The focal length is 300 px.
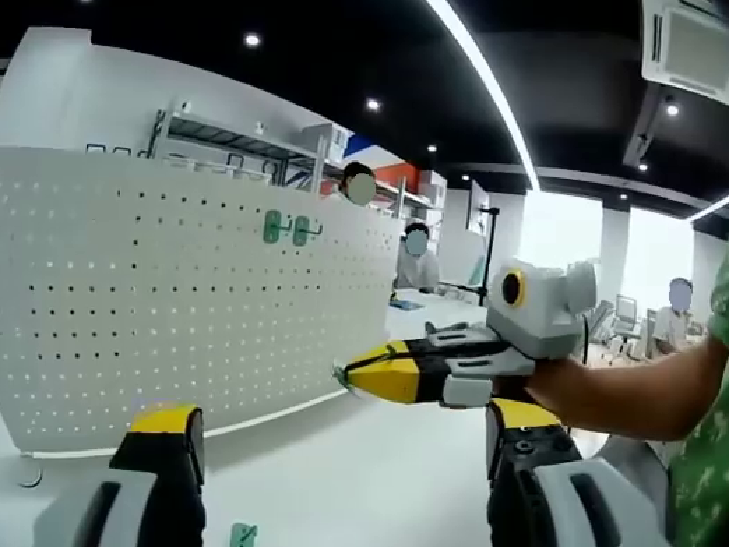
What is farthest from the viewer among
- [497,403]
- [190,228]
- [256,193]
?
[256,193]

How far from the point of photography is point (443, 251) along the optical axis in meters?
5.220

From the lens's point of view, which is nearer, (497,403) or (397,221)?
(497,403)

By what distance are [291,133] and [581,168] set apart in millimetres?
4541

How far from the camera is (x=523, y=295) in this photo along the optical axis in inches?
7.45

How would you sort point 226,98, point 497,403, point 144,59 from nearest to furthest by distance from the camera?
point 497,403
point 144,59
point 226,98

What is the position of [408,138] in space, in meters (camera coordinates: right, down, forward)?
(0.747, -2.178, 4.426)

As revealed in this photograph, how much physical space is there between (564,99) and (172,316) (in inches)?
143.53

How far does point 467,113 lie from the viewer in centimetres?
327.0

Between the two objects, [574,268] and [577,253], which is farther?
[577,253]

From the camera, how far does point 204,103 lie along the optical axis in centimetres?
217.4

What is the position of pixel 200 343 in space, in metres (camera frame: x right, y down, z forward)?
(-0.207, 0.091, 0.327)

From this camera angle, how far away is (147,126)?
1.797 meters

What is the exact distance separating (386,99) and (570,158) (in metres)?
3.024

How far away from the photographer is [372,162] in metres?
4.236

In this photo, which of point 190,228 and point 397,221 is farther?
point 397,221

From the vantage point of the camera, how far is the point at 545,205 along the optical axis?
478.7cm

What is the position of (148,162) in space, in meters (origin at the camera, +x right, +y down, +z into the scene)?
(-0.226, -0.119, 0.235)

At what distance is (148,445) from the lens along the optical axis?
0.195ft

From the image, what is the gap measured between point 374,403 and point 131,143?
2.662m

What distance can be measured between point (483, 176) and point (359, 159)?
2843mm

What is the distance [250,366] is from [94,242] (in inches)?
10.86

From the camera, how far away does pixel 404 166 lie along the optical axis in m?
4.801
